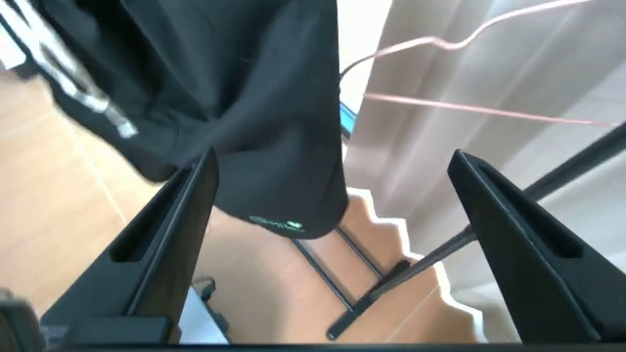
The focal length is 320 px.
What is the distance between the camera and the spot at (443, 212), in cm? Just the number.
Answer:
97.1
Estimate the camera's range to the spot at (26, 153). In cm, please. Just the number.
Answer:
127.9
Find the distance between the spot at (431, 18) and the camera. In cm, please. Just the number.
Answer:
60.9
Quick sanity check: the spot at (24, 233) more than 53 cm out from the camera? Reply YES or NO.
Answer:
YES
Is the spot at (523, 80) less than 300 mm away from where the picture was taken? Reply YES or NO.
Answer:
NO
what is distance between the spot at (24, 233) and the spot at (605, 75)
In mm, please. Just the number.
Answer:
1675
